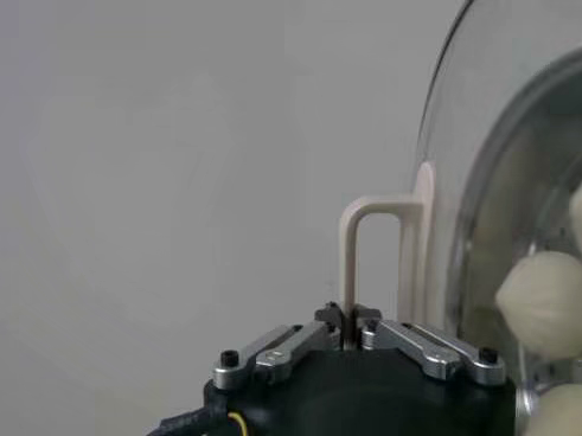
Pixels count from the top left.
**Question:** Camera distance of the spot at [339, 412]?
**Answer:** It's 12.8 cm away.

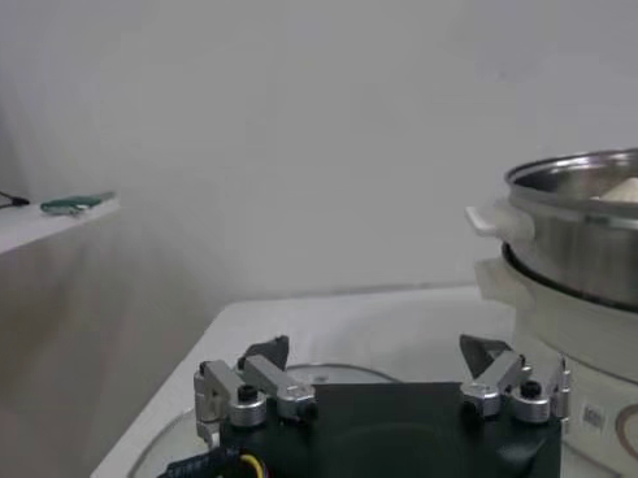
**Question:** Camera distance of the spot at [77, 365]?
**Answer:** It's 85.0 cm away.

